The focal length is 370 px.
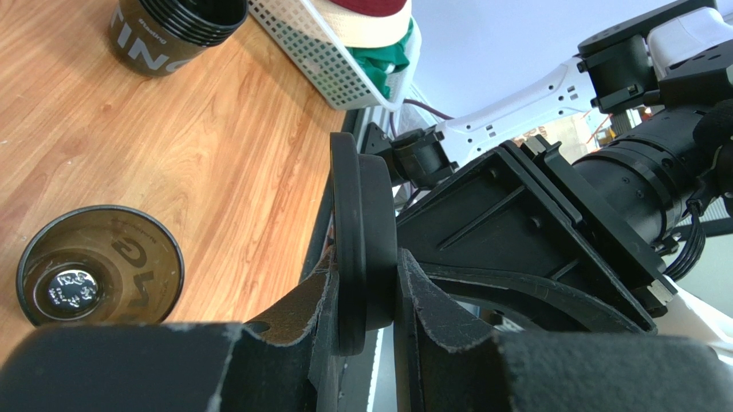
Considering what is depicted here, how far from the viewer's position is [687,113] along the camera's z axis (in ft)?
0.686

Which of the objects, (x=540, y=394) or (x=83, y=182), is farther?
(x=83, y=182)

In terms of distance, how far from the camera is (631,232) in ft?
0.526

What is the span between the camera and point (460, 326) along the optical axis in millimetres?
73

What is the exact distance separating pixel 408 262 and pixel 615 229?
102 millimetres

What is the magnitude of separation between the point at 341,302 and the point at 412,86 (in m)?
0.789

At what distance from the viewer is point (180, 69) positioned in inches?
15.99

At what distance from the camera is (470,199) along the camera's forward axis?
178mm

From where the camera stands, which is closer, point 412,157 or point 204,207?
point 204,207

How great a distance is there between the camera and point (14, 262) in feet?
0.872

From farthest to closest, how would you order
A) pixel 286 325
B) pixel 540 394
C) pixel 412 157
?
pixel 412 157 → pixel 286 325 → pixel 540 394

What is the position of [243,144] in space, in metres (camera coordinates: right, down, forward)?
(-0.154, -0.079, 0.448)

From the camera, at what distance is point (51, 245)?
251mm

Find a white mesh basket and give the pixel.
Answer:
(327,60)

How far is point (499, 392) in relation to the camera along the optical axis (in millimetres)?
34

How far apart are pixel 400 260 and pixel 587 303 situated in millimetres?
85

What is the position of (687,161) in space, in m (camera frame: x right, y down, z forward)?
(0.161, -0.025, 0.187)

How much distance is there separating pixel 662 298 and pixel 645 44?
1.269 feet
